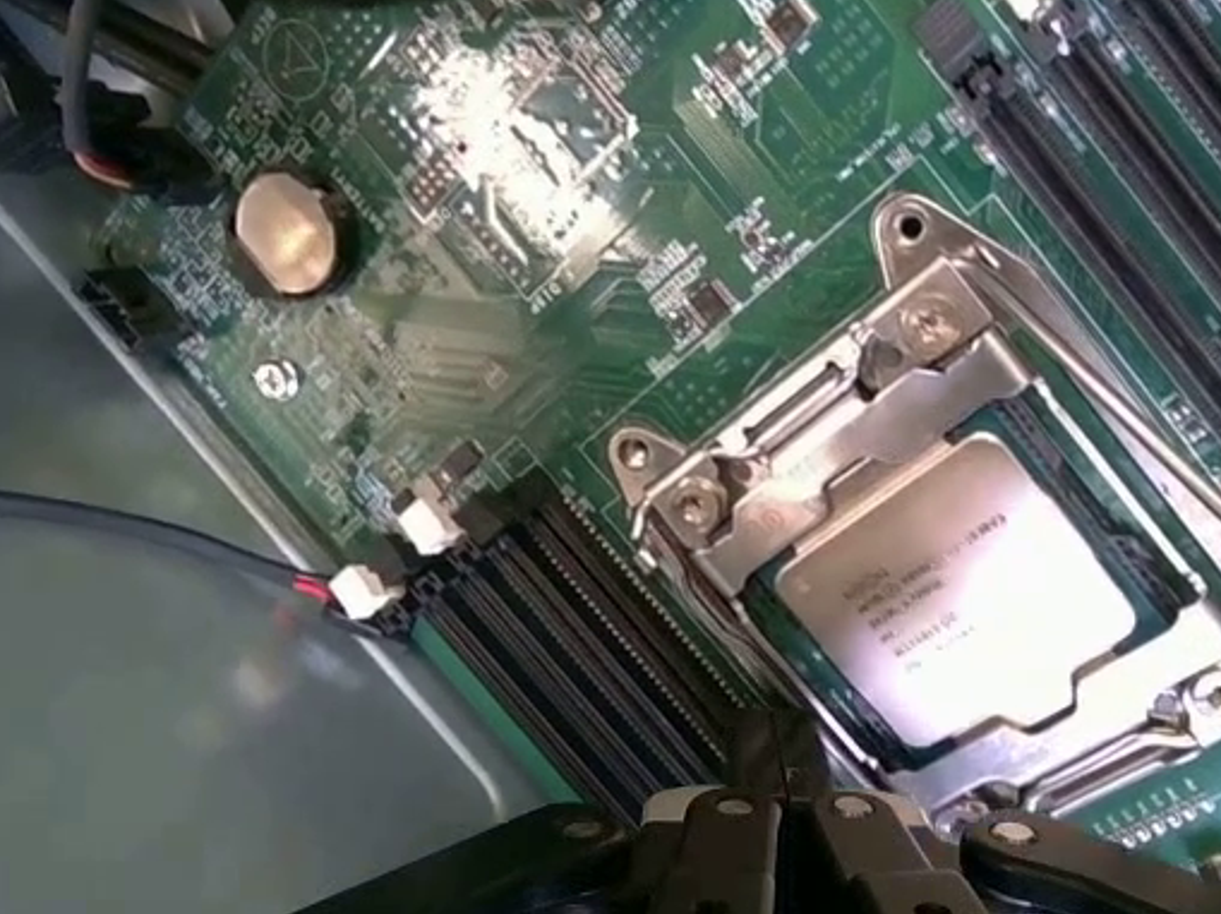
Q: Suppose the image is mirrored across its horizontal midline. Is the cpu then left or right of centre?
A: right
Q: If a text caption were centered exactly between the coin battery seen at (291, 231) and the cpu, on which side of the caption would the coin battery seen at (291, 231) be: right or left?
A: left
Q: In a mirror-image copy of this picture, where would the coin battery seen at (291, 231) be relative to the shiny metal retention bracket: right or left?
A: right
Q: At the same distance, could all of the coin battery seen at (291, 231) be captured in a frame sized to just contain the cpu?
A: yes
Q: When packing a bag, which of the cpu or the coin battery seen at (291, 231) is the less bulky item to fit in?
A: the coin battery
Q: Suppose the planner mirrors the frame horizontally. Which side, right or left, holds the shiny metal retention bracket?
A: left
